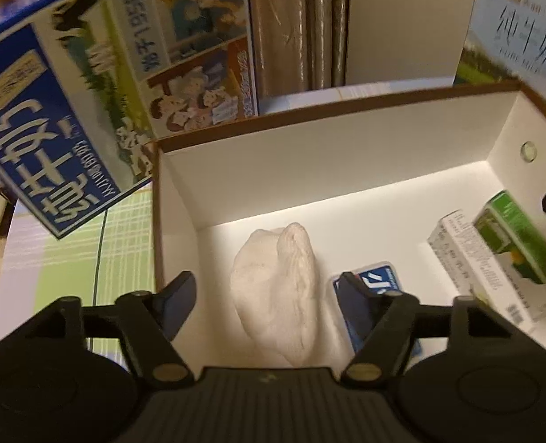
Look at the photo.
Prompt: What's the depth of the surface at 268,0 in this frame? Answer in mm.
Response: 1052 mm

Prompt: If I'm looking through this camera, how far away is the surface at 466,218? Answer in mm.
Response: 251 mm

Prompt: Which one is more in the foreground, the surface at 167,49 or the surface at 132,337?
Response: the surface at 132,337

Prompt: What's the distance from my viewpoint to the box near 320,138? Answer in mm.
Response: 244 mm

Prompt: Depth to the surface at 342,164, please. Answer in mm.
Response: 274 mm

